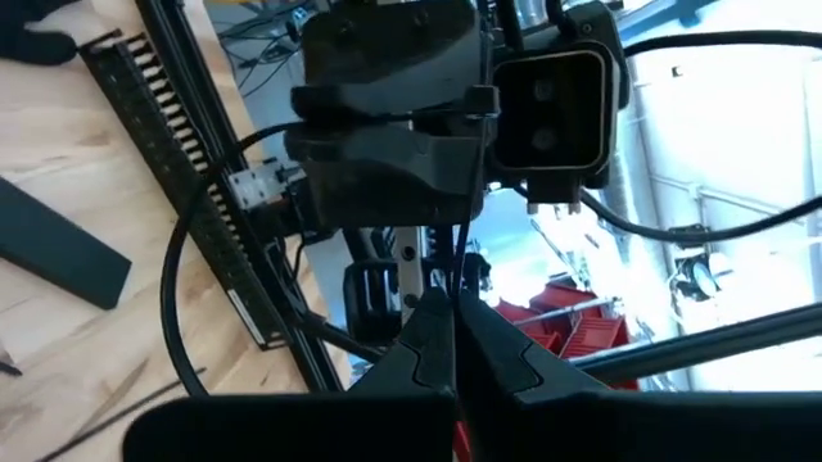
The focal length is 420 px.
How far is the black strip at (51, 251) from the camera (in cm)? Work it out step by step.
Physical size ≈ 5.0 cm
Edges: (37, 274), (71, 222)
Apparent size = √((71 − 37)² + (274 − 222)²) = 62 px
Depth = focal length × physical size / apparent size = 420 × 5.0 / 62 = 33.9 cm
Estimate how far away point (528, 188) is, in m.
0.174
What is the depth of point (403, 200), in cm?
14.0
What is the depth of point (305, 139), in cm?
7.8
